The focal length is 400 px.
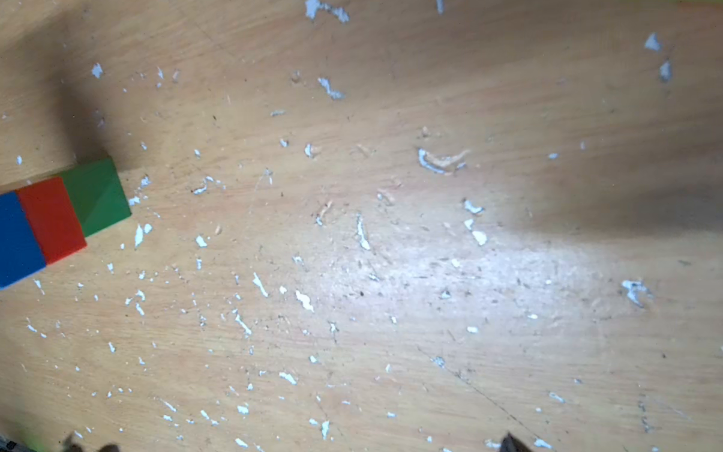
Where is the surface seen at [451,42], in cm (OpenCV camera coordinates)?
(2.6, -5.1, 12.8)

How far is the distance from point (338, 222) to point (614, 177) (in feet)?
0.29

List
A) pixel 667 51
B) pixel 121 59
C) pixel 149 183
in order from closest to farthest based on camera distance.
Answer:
pixel 667 51
pixel 121 59
pixel 149 183

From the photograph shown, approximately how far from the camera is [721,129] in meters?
0.12

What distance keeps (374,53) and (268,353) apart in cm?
14.3

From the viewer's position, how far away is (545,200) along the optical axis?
136mm

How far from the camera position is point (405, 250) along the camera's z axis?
157 millimetres

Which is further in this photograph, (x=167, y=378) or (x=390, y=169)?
(x=167, y=378)

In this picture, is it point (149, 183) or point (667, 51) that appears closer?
point (667, 51)

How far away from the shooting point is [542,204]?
0.14 metres

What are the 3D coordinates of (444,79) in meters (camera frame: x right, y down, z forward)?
(0.025, -0.042, 0.132)

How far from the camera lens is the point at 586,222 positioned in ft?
0.44

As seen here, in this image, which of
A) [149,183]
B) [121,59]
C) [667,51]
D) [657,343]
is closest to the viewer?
[667,51]

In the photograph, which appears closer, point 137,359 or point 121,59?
point 121,59

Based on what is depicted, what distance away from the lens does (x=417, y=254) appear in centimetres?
15.6

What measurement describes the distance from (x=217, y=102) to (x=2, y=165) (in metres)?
0.19

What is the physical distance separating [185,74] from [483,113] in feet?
0.39

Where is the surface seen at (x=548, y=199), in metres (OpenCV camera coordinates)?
(0.056, -0.007, 0.135)

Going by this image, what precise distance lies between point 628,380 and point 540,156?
7.7 cm

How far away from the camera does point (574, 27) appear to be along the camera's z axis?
118 mm

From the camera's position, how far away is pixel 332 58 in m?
0.14

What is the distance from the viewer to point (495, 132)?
133mm

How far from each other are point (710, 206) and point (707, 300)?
2.7 cm
